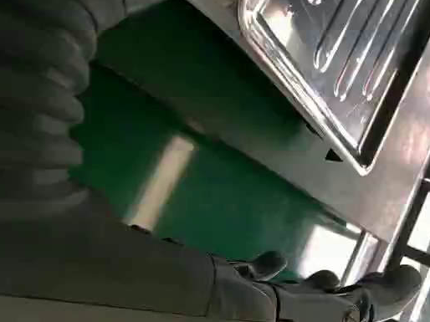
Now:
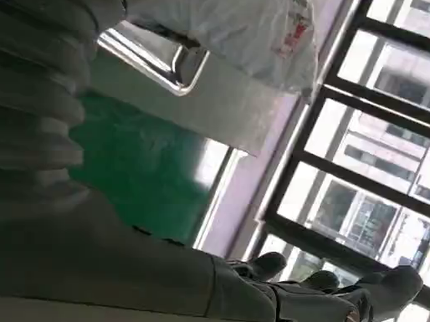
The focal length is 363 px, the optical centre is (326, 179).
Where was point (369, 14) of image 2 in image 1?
out of view
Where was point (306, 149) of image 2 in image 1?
[409, 244]
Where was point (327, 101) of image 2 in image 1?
[428, 195]
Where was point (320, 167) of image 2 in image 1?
[424, 262]
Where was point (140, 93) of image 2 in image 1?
[309, 179]
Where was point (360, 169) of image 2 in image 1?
out of view
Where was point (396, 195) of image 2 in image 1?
out of view
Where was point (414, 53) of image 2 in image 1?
out of view
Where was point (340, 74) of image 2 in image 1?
out of view
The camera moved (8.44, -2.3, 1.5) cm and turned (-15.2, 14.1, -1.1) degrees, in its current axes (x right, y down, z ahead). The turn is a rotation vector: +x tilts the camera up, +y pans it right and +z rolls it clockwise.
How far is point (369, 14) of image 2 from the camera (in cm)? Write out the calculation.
Match in image 1: out of view, so can't triangulate
Depth by eye ≈ 313.5 cm
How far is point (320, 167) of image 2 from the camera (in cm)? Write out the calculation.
Match in image 1: (424, 262)
Lens distortion: small
With the camera's turn undone = (424, 262) rotated by (15.2, -14.1, 1.1) degrees = (330, 164)
Parallax in x = 330 - 320 = 10 px
Pixels from centre = 330 - 326 = 4 px
Depth = (focal length * move right - pixels from centre * move ahead) / parallax = (363 * 8.44 - 4 * 1.5) / 10 = (3063.72 - 6) / 10 = 3057.72 / 10 = 305.8 cm
